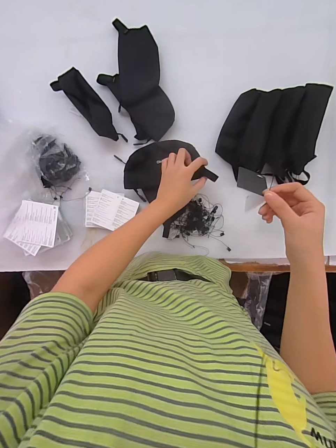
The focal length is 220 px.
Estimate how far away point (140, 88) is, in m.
0.522
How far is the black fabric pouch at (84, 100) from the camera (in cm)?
52.9
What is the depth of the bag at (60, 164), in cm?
53.6
